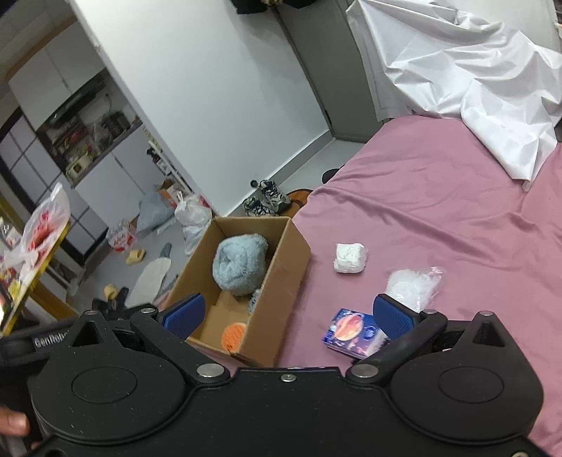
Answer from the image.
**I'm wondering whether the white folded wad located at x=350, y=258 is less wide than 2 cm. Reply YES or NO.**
NO

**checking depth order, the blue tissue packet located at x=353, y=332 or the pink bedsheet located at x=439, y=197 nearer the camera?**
The blue tissue packet, by the look of it.

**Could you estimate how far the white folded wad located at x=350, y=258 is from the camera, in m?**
It's roughly 0.341 m from the lens.

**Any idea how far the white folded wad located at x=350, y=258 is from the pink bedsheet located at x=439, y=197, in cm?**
Approximately 17.9 cm.

